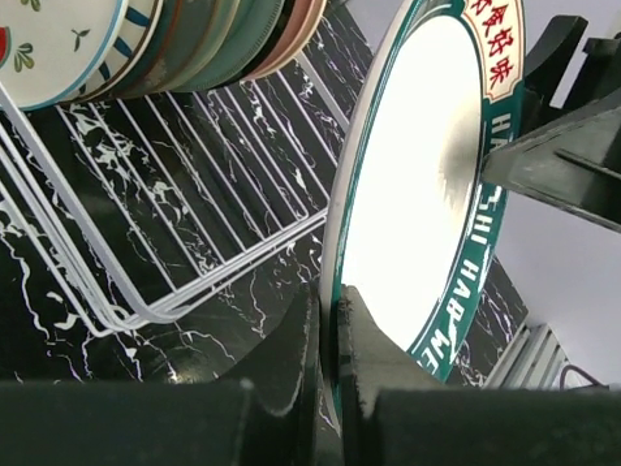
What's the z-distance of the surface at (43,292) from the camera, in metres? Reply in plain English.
The range from the camera to the surface at (43,292) is 0.369 metres.
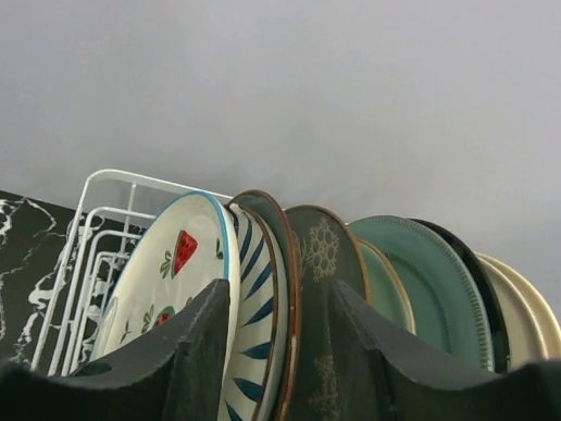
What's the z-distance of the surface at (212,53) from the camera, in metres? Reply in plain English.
The range from the camera to the surface at (212,53) is 0.300 metres.
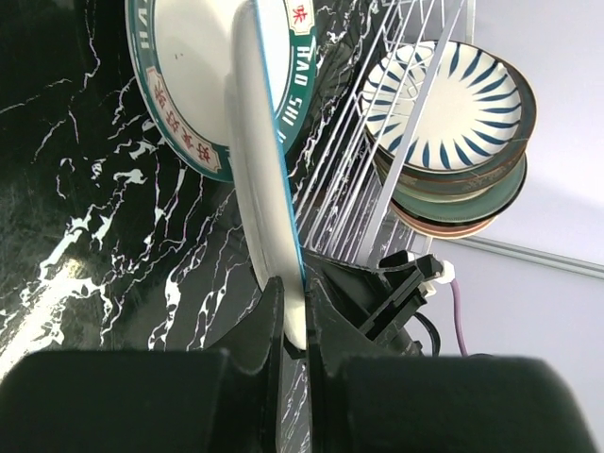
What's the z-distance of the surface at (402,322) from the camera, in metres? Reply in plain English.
The range from the camera to the surface at (402,322) is 0.284 metres.
